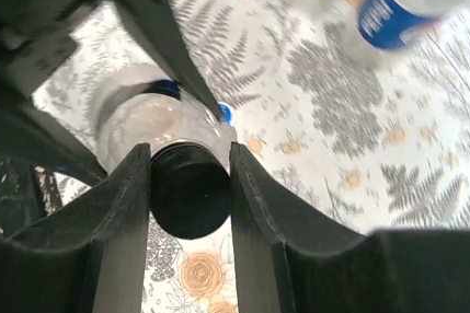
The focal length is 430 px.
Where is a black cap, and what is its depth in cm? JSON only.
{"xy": [190, 186], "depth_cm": 14.2}
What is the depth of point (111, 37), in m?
0.448
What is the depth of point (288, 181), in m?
0.399
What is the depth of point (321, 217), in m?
0.085
